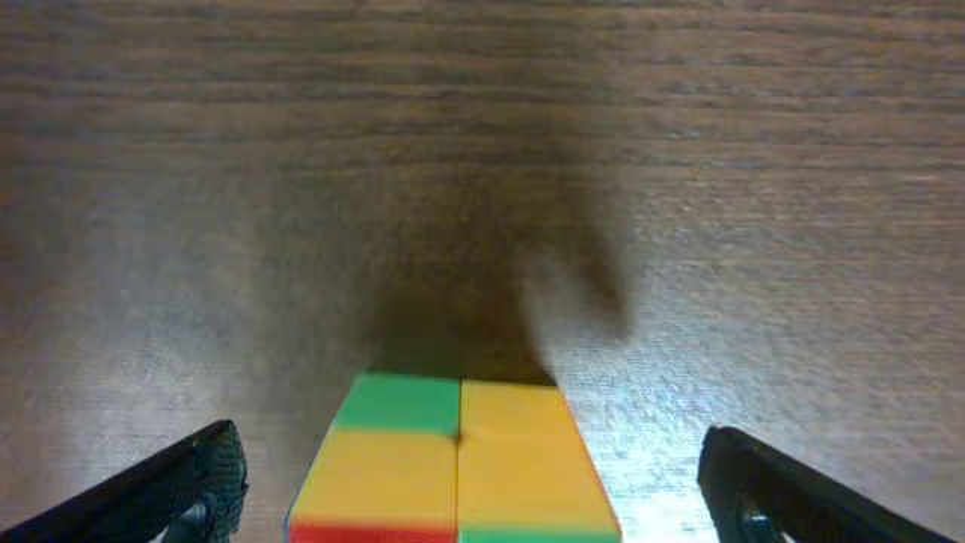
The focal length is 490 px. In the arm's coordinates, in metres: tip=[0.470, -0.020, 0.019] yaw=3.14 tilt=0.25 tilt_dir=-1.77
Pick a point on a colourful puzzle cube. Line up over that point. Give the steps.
Colourful puzzle cube: pixel (454, 459)
Going straight down, the gripper lands at: (477, 449)
Error right in the image ~ -0.004 m
Error up in the image ~ 0.003 m
Image right, in the arm's axes = (cos(yaw), sin(yaw)) = (cos(3.14), sin(3.14)) = (-1.000, 0.002)
Image up, in the arm's axes = (-sin(yaw), cos(yaw)) = (-0.002, -1.000)
Move = error right * image right + error up * image up = -0.004 * (-1.000, 0.002) + 0.003 * (-0.002, -1.000) = (0.004, -0.003) m
New position = tip + move = (0.470, -0.020) + (0.004, -0.003) = (0.474, -0.023) m
Distance to move = sqrt(0.004**2 + (-0.003)**2) = 0.005 m
Lined up to begin with (within 0.02 m)? 0.005 < 0.02, so yes
